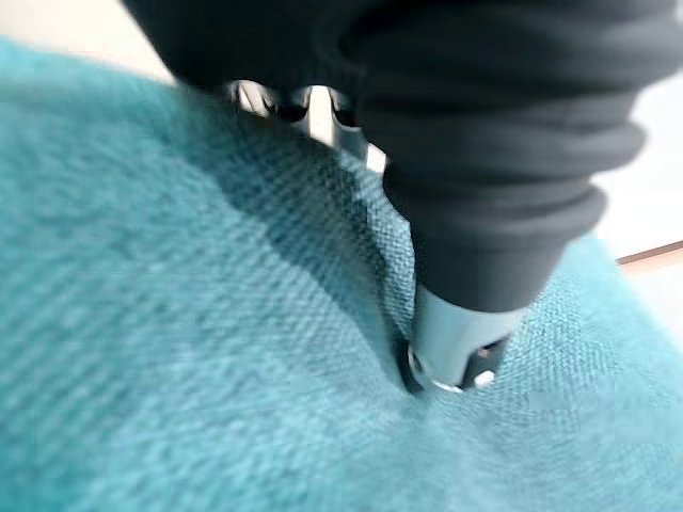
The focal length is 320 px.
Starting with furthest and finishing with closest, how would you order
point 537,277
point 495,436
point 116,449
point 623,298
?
point 623,298 → point 495,436 → point 537,277 → point 116,449

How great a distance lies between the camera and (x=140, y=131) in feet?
0.218

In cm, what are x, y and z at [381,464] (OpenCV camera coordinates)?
(0.7, 4.5, 7.3)

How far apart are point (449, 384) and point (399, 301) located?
0.085 ft

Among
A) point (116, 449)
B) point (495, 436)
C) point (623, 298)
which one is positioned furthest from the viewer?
point (623, 298)

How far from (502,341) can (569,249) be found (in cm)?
8.4

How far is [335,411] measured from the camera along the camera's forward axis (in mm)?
71

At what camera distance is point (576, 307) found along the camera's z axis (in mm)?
124

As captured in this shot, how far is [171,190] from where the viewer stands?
2.57 inches

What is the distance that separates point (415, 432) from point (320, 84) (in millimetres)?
93

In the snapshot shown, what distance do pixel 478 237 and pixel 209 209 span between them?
5.5 centimetres

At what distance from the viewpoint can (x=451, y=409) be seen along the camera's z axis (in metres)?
0.099

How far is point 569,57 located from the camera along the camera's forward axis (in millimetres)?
42

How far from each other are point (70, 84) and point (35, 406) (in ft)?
0.189

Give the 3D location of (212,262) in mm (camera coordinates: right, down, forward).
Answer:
(-28, 0, 66)

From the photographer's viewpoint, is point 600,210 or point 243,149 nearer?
point 600,210

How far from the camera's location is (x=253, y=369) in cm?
6.3

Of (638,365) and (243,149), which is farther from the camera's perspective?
(638,365)

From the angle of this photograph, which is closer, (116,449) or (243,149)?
(116,449)

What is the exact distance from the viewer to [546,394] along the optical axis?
0.106m

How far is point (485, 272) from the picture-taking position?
0.214ft

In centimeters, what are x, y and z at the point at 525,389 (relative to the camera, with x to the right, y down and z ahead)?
(5.7, 4.1, 10.5)
